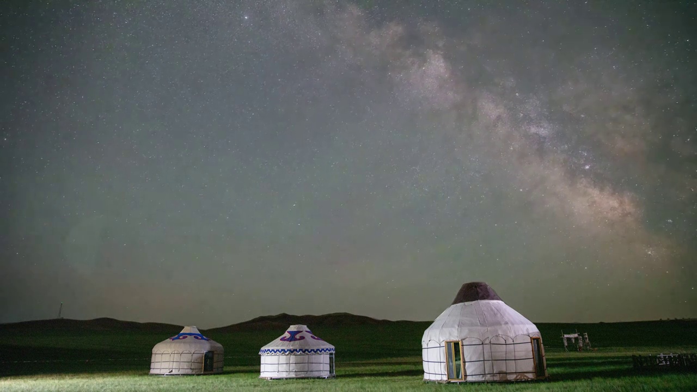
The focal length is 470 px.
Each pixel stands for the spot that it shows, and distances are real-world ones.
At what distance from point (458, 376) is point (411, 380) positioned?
6.20 feet

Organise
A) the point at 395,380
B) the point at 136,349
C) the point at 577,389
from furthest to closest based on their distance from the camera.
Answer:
the point at 136,349
the point at 395,380
the point at 577,389

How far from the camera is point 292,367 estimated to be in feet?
69.3

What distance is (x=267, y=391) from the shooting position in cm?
1481

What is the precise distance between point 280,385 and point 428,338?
5664 millimetres

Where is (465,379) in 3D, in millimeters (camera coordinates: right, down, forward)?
(3720, 5826, 14789)

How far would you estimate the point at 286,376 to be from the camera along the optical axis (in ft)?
68.4

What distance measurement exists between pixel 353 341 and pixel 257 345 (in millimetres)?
14069

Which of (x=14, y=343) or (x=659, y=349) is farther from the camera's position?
(x=14, y=343)

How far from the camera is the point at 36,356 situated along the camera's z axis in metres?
45.5

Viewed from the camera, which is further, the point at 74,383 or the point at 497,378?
the point at 74,383

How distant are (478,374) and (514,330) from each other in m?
1.88

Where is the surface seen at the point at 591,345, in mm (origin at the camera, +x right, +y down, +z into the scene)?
(26728, 16432, 51281)

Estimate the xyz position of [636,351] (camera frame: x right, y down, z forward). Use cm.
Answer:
(2344, 1271, 3800)

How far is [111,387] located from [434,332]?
11.8 meters

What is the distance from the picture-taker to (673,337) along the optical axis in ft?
187

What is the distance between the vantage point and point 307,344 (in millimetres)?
21609

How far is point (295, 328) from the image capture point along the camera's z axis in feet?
75.7

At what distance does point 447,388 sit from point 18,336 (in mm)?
74252

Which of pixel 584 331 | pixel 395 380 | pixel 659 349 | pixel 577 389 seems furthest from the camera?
pixel 584 331

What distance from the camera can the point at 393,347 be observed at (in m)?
57.4

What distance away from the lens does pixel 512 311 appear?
54.3 feet
